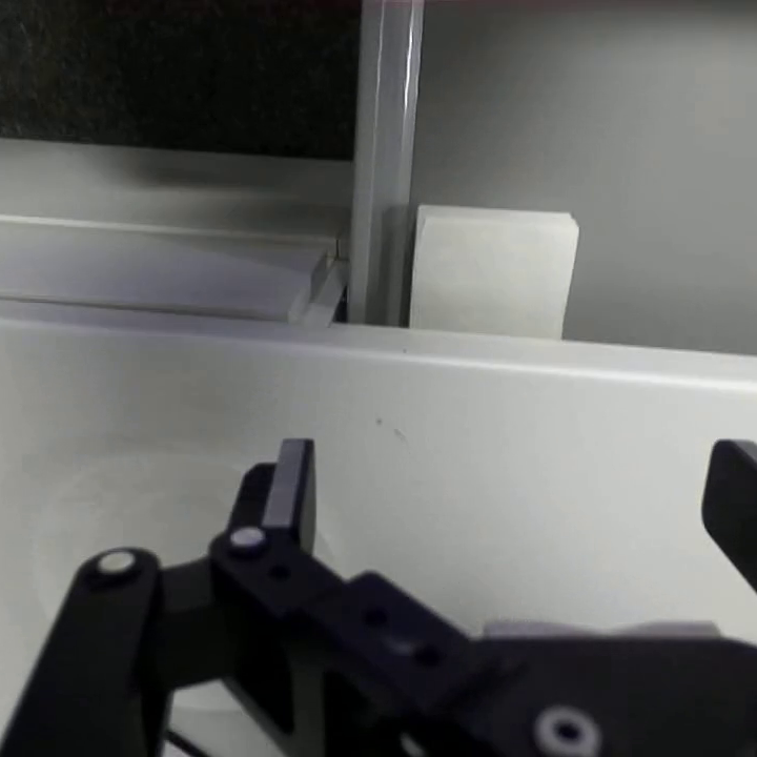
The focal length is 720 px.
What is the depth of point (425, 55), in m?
0.47
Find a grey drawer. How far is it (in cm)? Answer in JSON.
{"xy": [711, 179], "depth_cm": 48.8}
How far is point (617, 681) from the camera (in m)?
0.08
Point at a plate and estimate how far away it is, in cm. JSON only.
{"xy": [123, 515], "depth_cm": 41.5}
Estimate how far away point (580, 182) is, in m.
0.50
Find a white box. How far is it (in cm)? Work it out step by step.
Position in the image: (493, 273)
Edge pixels: (412, 264), (571, 277)
Size in pixels = sqrt((571 - 412)^2 + (277 - 264)^2) = 160 px
True size: about 10.8 cm
Distance = focal length * true size / size in pixels = 720 * 10.8 / 160 = 48.6 cm
